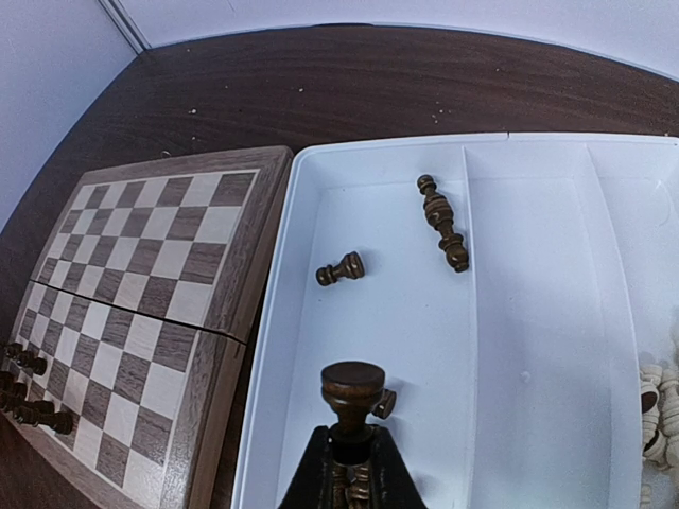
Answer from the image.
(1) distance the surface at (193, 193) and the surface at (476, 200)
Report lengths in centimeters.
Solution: Estimated: 20.8 cm.
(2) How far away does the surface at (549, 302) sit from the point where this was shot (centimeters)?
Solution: Depth: 17.7 cm.
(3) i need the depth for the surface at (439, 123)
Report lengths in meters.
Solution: Roughly 0.264 m.
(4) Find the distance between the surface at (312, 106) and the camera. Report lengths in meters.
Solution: 0.314 m from the camera.
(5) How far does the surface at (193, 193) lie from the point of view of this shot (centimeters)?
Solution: 26.3 cm, roughly.
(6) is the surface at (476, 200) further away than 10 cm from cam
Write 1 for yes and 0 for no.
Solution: 1
